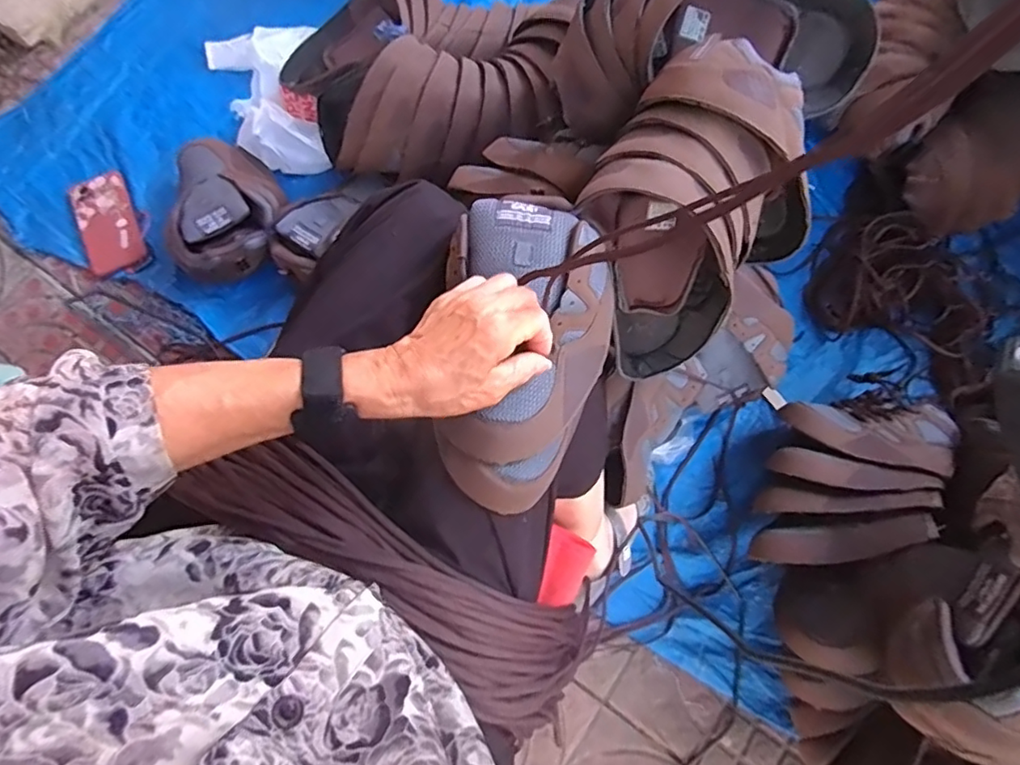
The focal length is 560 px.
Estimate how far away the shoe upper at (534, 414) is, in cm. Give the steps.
Edges: (538, 201), (510, 515)
Actual size across the line of sight ≈ 22.9 cm
Apparent size = √((538 - 510)² + (515 - 201)²) = 315 px
Distance from the camera = focal length · actual size / apparent size = 560 · 22.9 / 315 = 40.7 cm
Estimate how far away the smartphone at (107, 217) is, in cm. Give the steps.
Edges: (92, 178), (122, 269)
Actual size across the line of sight ≈ 14.3 cm
Apparent size = √((122 - 92)² + (269 - 178)²) = 96 px
Distance from the camera = focal length · actual size / apparent size = 560 · 14.3 / 96 = 83.4 cm
